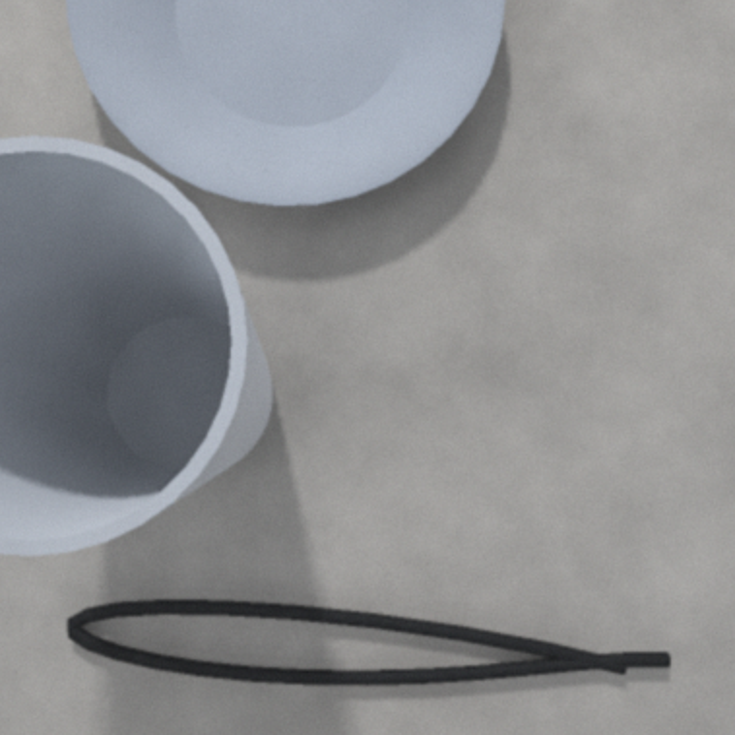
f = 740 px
far object the spot at column 734, row 132 vs the cup near column 55, row 348: The spot at column 734, row 132
the spot at column 156, row 328 depth (from camera): 25.7cm
distance camera to the spot at column 351, row 687: 24.3cm
the plate near column 286, row 28 depth value: 26.9cm
the spot at column 344, row 276 range from camera: 26.1cm
the spot at column 270, row 443 distance from viewpoint: 25.5cm
Euclidean the spot at column 351, row 687–the spot at column 82, row 718: 9.0cm
the spot at column 82, row 718 range from camera: 24.5cm
